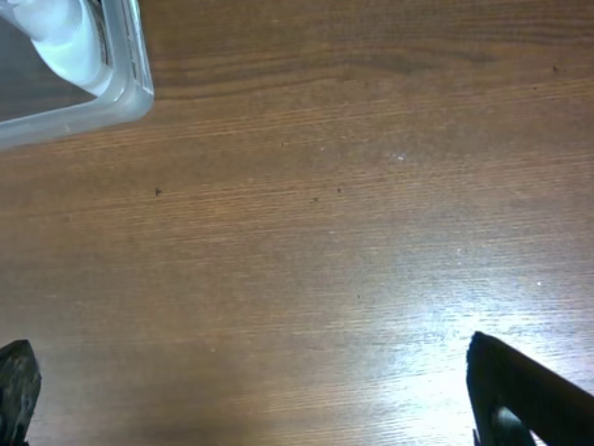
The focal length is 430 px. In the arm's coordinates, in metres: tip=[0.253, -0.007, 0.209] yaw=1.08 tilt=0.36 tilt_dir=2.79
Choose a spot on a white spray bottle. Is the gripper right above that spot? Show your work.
White spray bottle: at (46, 3)
Going straight down, the gripper lands at: (252, 234)
Error right in the image ≈ -0.090 m
Error up in the image ≈ 0.117 m
Image right, in the arm's axes = (cos(yaw), sin(yaw)) = (cos(1.08), sin(1.08)) = (0.471, 0.882)
Image up, in the arm's axes = (-sin(yaw), cos(yaw)) = (-0.882, 0.471)
Move = error right × image right + error up × image up = -0.090 × (0.471, 0.882) + 0.117 × (-0.882, 0.471) = (-0.146, -0.024) m
New position = tip + move = (0.253, -0.007) + (-0.146, -0.024) = (0.107, -0.031) m
Length of the move = √((-0.146)² + (-0.024)²) = 0.148 m
Lined up (within 0.02 m)? 0.148 ≥ 0.02, so no
